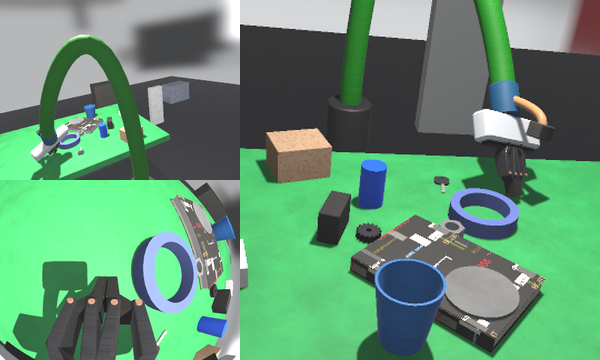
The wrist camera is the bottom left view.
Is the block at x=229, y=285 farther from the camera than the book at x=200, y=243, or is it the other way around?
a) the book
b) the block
b) the block

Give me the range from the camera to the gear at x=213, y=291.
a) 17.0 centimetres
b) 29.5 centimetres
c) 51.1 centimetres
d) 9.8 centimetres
a) 17.0 centimetres

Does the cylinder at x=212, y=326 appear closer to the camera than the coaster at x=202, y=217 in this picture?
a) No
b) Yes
b) Yes

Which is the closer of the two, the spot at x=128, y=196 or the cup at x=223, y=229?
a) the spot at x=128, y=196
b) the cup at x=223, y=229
a) the spot at x=128, y=196

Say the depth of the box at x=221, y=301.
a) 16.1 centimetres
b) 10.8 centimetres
a) 16.1 centimetres

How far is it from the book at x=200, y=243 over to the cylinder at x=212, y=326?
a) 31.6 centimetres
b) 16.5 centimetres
b) 16.5 centimetres

